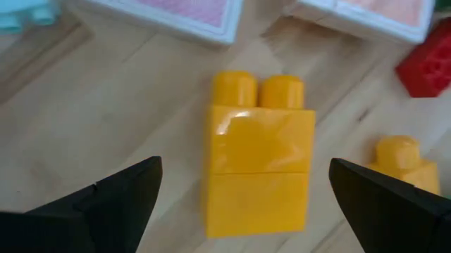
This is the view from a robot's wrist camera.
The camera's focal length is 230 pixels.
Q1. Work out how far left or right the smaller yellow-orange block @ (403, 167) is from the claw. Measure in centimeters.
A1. right 11.6 cm

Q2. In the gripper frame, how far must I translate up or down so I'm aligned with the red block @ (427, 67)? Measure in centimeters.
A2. up 3.9 cm

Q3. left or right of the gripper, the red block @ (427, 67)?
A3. right

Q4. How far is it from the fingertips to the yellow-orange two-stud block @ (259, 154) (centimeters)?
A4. roughly 2.2 cm

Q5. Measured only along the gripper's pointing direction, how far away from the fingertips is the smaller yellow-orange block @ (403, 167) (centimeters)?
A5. roughly 4.6 cm

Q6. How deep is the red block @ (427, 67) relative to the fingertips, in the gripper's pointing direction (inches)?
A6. roughly 3.0 in

